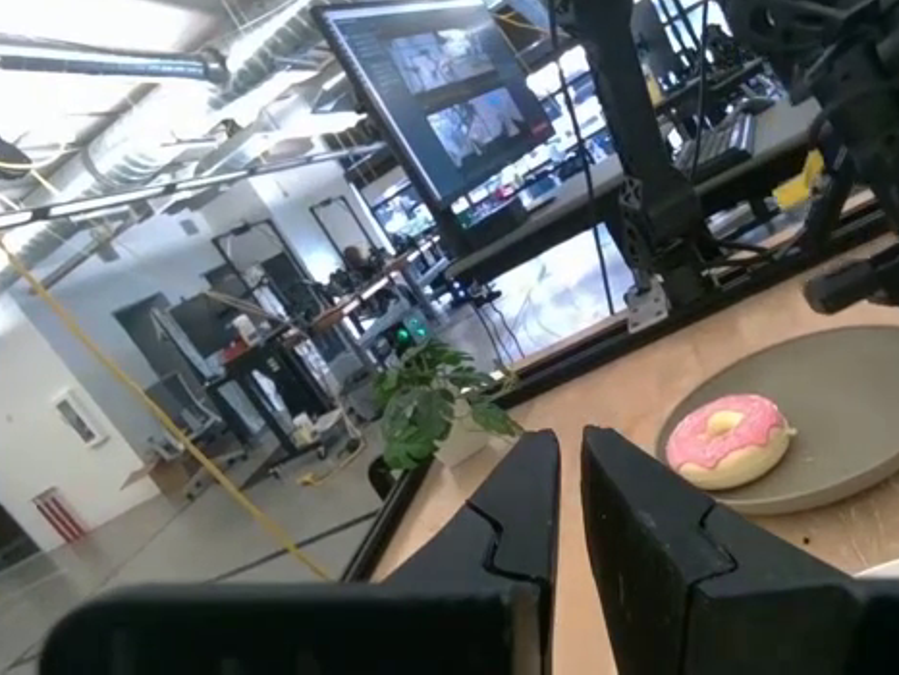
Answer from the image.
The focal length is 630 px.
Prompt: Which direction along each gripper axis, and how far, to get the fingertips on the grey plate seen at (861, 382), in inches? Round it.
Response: 9 inches to the right, 5 inches down and 12 inches forward

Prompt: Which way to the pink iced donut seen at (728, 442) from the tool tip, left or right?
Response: right

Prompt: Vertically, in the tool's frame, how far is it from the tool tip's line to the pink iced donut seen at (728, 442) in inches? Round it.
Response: 6 inches down

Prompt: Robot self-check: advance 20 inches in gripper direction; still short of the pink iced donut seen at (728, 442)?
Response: nope

